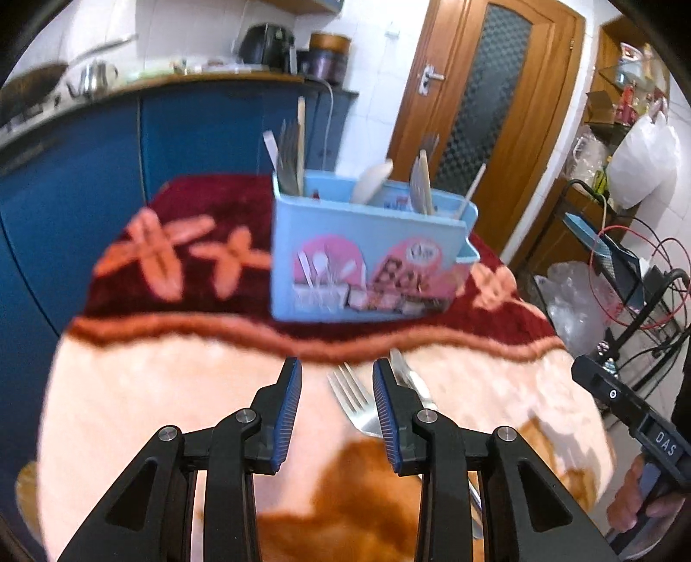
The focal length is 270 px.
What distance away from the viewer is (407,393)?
9.1 centimetres

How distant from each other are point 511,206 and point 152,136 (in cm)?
163.0

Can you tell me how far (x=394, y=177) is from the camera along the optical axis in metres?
1.370

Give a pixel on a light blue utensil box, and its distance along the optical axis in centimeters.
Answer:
(367, 260), 19.3 centimeters

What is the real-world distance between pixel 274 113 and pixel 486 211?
1214mm

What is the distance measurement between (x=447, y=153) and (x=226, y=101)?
111.0cm

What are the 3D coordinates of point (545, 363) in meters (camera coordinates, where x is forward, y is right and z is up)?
(0.245, 0.249, -0.082)

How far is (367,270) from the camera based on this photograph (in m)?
0.200

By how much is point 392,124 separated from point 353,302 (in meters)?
1.454

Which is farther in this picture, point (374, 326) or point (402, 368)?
point (374, 326)

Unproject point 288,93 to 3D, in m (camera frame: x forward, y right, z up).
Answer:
(0.781, -0.193, 0.763)

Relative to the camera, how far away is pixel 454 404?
0.192m

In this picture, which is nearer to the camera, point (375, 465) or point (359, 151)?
point (375, 465)

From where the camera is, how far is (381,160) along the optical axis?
1429 millimetres

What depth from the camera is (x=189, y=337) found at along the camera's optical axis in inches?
7.31

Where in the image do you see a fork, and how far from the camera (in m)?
(352, 399), 0.179 m

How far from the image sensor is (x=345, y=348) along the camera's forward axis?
213mm

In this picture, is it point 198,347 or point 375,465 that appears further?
point 198,347

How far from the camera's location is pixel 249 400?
0.165 m

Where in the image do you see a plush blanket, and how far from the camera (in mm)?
(143, 388), 145 mm
